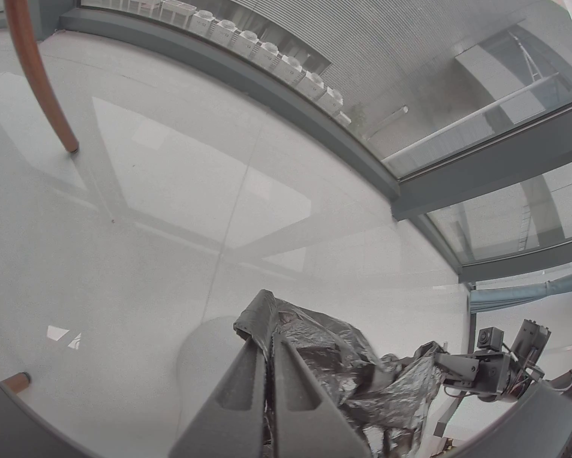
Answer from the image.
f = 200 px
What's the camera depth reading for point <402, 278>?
74.4 centimetres
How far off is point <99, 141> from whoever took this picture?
25.2 centimetres
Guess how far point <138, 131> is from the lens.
30.3 centimetres
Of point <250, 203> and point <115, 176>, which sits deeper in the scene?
point <250, 203>
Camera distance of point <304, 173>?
53.8 centimetres
